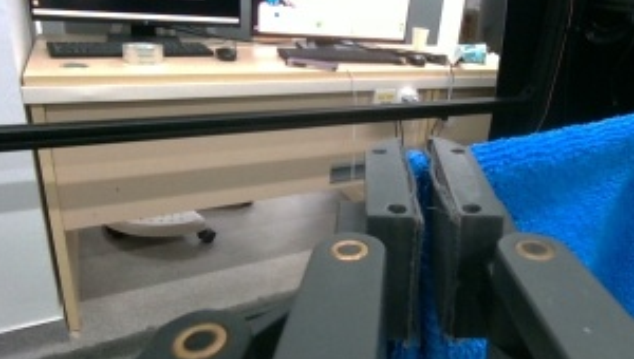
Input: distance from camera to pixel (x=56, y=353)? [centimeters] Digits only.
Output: 134
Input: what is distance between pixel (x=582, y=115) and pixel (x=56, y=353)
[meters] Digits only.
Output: 1.69
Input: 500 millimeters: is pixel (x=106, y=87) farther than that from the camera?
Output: yes
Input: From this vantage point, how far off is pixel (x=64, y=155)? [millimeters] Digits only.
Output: 1224
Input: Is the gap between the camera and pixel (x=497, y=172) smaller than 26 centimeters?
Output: yes
